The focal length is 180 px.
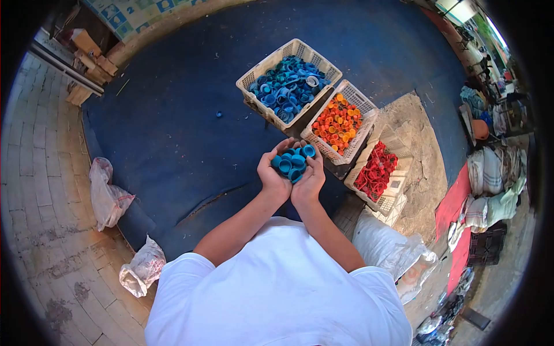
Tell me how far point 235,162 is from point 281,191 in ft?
3.453

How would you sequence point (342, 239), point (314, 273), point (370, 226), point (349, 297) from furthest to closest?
point (370, 226)
point (342, 239)
point (314, 273)
point (349, 297)

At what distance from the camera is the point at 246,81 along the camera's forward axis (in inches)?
34.23

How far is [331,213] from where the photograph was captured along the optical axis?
1.536 meters

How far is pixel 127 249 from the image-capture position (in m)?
1.344

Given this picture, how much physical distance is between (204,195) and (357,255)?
4.265 ft

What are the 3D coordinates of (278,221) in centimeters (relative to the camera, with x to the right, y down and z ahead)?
(2.0, 12.7, 46.3)

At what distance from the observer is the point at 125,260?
125.6 cm

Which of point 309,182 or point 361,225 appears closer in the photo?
point 309,182

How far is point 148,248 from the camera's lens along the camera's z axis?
131.4 cm

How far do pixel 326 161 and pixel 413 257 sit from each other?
0.711 metres

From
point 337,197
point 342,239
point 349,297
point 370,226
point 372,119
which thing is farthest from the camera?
point 337,197

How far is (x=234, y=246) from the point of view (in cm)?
37.8

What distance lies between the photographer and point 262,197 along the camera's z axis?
399 mm

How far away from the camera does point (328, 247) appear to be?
0.361 metres

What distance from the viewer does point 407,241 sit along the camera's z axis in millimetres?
638

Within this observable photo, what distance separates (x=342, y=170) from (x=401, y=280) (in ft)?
2.759

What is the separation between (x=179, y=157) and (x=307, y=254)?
1446 millimetres

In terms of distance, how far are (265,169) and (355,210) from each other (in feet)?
3.564

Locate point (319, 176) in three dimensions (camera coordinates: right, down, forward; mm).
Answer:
(105, 5, 373)

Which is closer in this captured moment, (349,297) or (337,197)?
(349,297)

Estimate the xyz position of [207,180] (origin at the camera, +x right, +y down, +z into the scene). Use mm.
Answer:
(-530, 58, 1414)

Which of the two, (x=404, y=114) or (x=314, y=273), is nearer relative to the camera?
(x=314, y=273)
